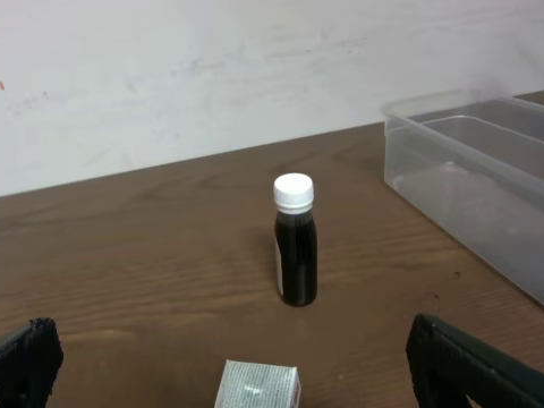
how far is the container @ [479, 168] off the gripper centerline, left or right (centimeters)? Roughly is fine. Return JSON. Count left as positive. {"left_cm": -22}
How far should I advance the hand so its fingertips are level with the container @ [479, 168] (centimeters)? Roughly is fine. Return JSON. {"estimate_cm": 22}
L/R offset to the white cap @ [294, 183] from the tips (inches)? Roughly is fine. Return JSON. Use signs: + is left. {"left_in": -2}
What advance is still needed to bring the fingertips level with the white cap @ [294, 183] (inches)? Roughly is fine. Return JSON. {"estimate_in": 7}
